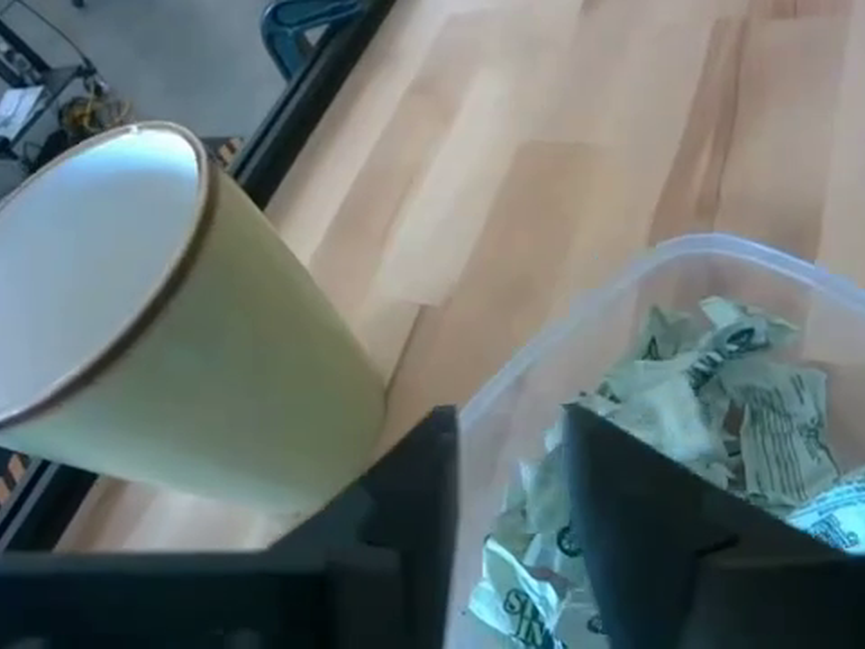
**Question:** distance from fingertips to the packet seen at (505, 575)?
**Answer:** 7.9 cm

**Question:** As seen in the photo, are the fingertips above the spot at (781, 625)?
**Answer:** yes

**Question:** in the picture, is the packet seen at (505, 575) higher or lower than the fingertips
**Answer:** lower

